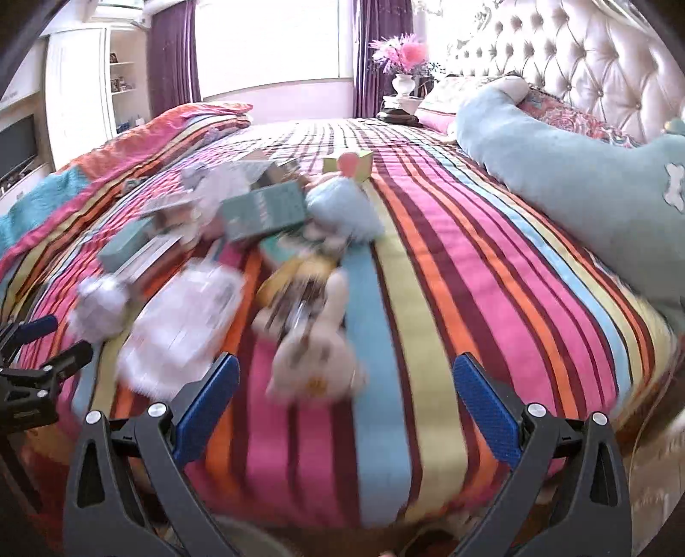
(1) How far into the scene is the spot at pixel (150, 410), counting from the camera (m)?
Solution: 0.060 m
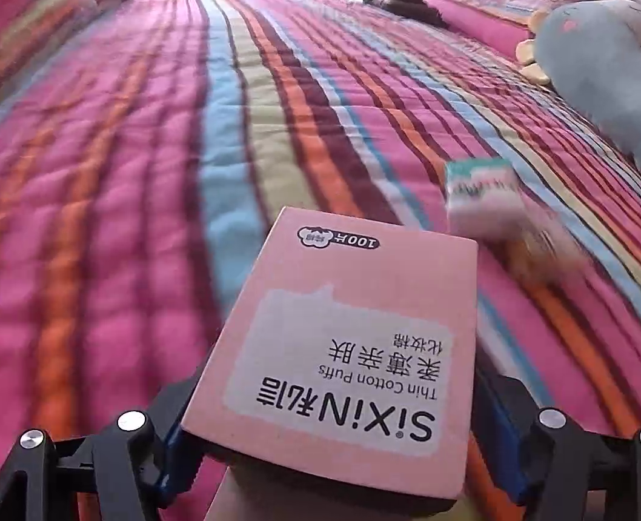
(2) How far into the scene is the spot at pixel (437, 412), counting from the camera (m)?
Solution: 0.072 m
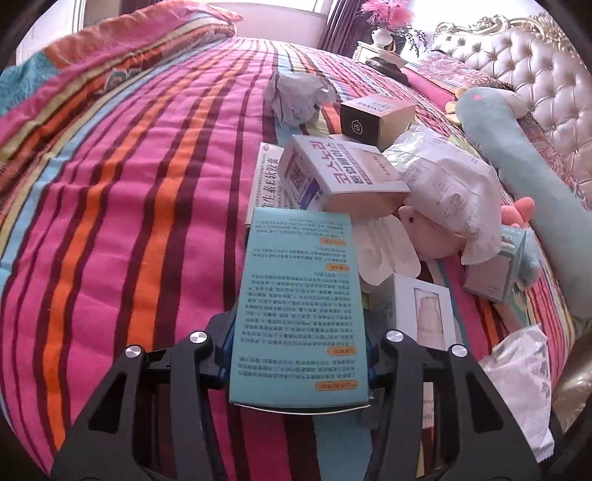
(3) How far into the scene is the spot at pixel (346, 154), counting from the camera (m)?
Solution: 0.129 m
